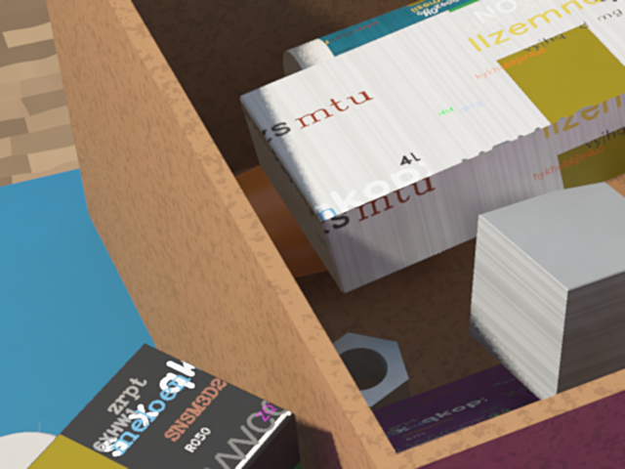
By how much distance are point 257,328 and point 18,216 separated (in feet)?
1.086

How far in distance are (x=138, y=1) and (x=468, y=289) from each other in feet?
0.651

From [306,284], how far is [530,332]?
0.233m

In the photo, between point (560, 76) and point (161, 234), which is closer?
point (560, 76)

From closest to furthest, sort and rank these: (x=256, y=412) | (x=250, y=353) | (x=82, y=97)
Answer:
(x=256, y=412)
(x=250, y=353)
(x=82, y=97)

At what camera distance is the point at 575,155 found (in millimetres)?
857

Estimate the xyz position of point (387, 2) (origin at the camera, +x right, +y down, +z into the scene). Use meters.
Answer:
(0.035, -0.109, 1.082)

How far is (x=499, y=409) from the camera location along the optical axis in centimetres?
87.9

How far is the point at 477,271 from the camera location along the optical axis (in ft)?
2.822

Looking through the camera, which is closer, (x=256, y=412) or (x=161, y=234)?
(x=256, y=412)

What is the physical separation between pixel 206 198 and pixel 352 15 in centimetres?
28.6

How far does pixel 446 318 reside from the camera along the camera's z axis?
3.397 feet

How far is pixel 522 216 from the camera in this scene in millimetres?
848

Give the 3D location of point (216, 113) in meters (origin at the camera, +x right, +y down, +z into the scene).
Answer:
(-0.045, -0.057, 1.085)

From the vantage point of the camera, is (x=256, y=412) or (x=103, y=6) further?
(x=103, y=6)

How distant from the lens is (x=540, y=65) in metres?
0.873

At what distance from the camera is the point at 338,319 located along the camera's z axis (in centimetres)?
103.9

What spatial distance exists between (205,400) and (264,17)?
1.167 ft

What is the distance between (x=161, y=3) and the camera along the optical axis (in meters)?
1.029

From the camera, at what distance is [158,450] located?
2.374ft

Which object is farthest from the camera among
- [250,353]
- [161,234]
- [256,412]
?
[161,234]

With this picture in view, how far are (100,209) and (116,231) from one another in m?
0.030

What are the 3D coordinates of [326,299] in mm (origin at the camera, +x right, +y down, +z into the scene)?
(6, 30, 1049)
